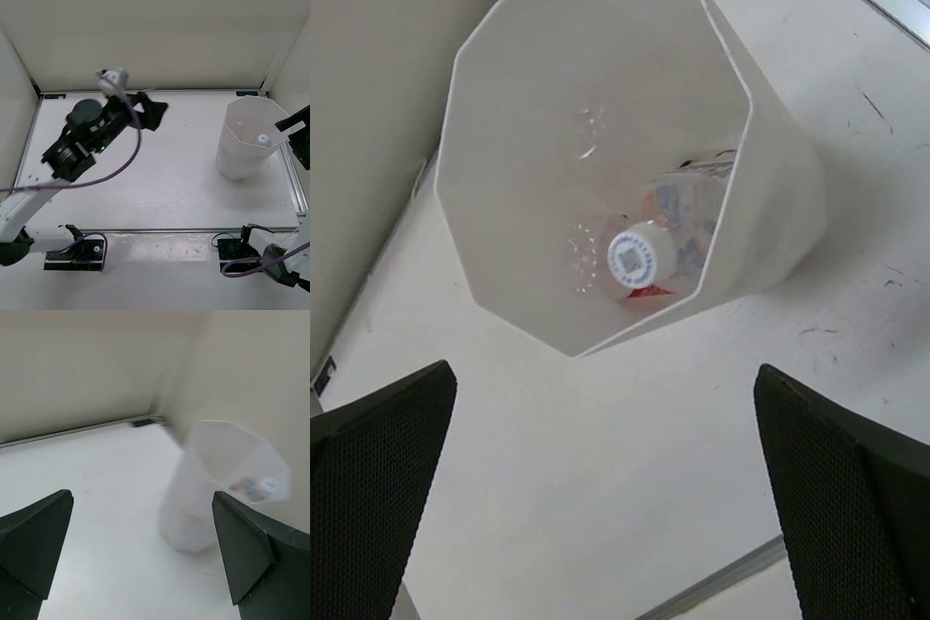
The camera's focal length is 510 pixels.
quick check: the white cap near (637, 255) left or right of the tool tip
My answer: right.
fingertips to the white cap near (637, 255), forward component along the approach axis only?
The white cap near (637, 255): 3.8 inches.
